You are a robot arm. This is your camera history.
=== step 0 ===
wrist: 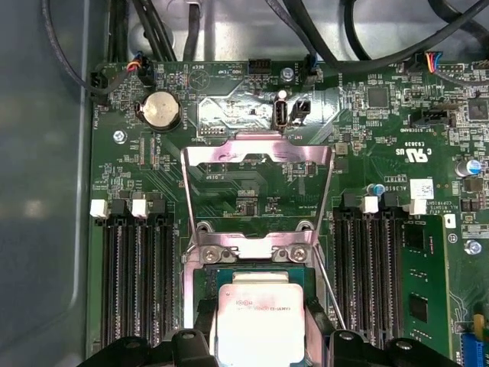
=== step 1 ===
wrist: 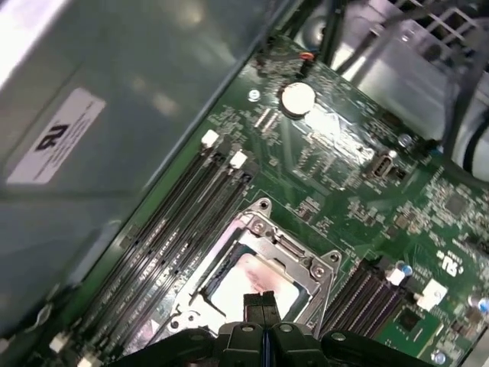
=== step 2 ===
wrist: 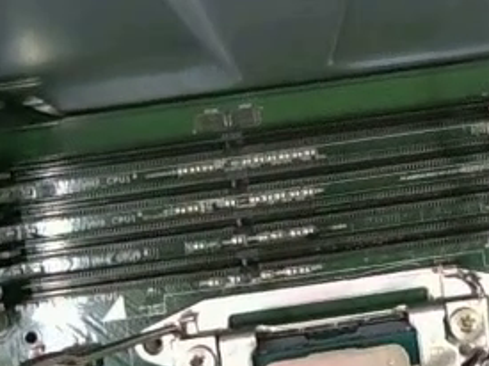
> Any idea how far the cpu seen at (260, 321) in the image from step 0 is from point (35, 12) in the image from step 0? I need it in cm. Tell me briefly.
About 17 cm, straight-line.
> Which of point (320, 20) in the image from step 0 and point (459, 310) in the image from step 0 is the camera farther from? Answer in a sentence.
It's point (320, 20) in the image from step 0.
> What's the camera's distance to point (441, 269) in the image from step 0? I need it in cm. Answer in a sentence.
That's 13 cm.
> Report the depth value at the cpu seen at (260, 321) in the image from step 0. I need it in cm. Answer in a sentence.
Its depth is about 15 cm.
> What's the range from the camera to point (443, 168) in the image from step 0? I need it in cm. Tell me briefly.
Roughly 17 cm from the viewpoint.
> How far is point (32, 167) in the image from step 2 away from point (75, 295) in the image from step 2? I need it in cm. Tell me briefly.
4 cm or so.
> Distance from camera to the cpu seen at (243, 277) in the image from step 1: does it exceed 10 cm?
yes
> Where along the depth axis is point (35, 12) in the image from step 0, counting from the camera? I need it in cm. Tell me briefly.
Around 13 cm.
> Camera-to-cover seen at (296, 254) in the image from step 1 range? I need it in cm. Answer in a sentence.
I'd estimate 19 cm.
